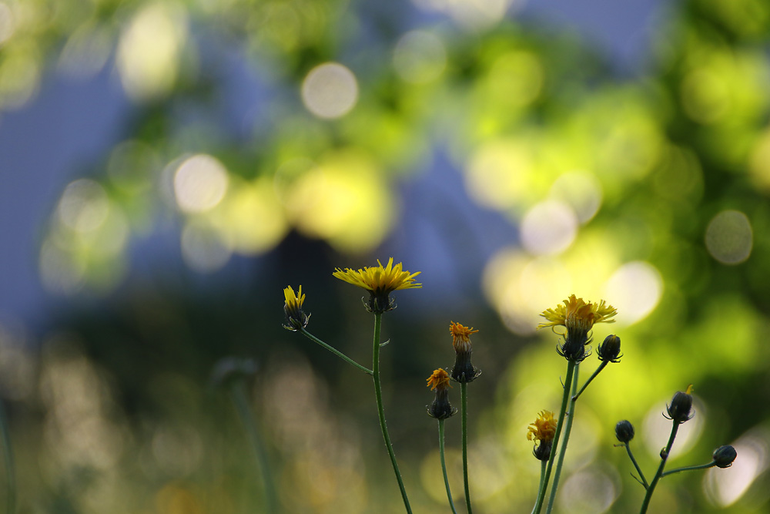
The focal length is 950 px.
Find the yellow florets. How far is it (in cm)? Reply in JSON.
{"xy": [379, 277], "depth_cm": 27.8}
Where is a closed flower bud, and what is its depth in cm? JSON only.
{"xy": [463, 353], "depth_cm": 28.5}
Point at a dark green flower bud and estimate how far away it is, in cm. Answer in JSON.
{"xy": [441, 395], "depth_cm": 28.4}
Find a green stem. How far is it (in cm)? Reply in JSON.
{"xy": [336, 351], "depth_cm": 25.1}
